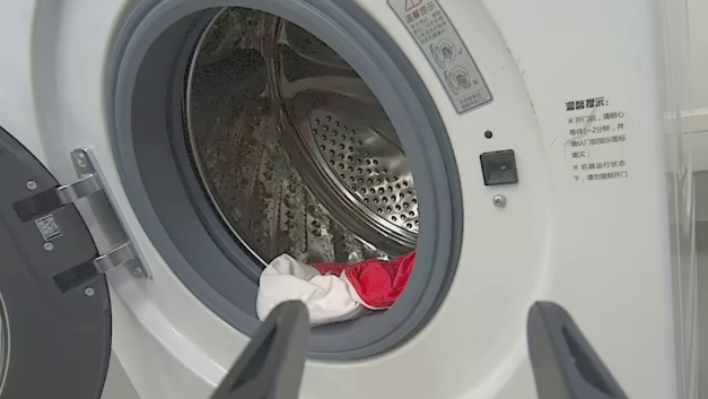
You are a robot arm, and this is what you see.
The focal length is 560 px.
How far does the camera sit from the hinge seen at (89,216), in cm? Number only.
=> 53.7
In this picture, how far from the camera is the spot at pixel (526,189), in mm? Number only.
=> 330
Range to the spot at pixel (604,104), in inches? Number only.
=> 10.8
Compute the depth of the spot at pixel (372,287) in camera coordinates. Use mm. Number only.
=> 481
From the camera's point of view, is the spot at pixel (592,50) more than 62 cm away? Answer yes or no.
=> no
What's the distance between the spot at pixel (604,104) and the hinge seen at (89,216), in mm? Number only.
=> 461
